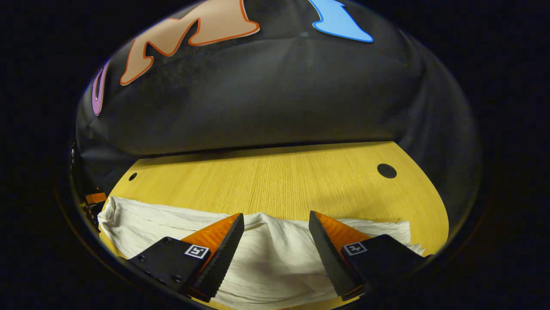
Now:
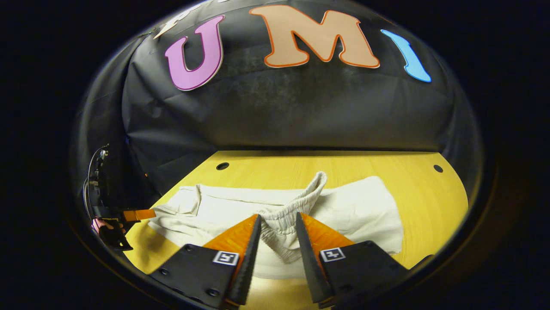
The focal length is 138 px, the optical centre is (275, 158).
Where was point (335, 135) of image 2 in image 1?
[206, 138]
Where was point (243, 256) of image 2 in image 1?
on the gripper
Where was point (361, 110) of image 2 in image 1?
[227, 99]
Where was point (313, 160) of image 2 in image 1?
[190, 170]
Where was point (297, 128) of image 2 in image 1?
[167, 136]
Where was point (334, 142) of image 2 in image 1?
[209, 146]
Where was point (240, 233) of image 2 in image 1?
on the gripper
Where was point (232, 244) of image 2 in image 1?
on the gripper
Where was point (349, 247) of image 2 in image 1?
on the gripper
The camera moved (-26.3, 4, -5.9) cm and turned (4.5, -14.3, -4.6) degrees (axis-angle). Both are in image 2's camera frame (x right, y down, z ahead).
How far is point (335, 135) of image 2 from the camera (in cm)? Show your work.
Same point in image 1: (206, 138)
Lens distortion: too large to triangulate
Estimated depth ≈ 38.6 cm
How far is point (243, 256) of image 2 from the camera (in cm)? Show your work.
Same point in image 1: it moves with the camera, so can't triangulate
Estimated depth ≈ 6.6 cm
